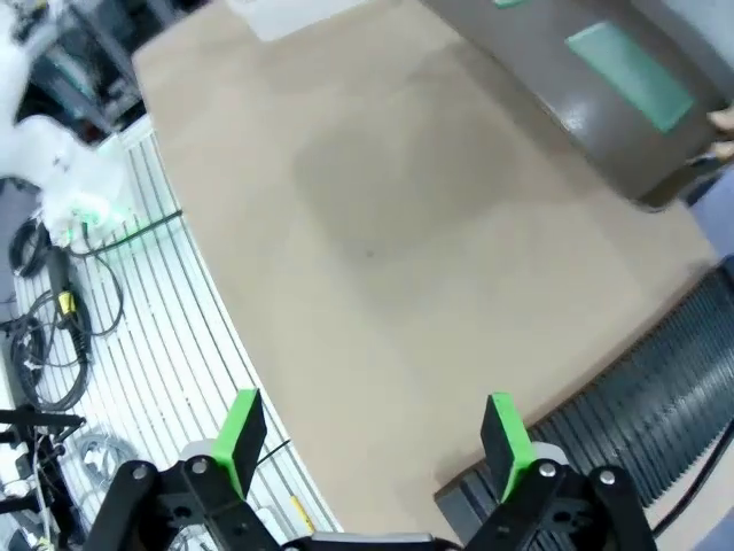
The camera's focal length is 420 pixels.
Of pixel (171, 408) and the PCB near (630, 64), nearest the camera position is the PCB near (630, 64).
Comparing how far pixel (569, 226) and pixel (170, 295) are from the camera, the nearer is pixel (569, 226).
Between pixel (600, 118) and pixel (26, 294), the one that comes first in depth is pixel (600, 118).
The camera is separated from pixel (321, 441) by 17 inches.
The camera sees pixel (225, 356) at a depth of 24 inches.
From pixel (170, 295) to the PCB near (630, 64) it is 28 inches.
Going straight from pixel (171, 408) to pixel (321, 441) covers 13 inches.
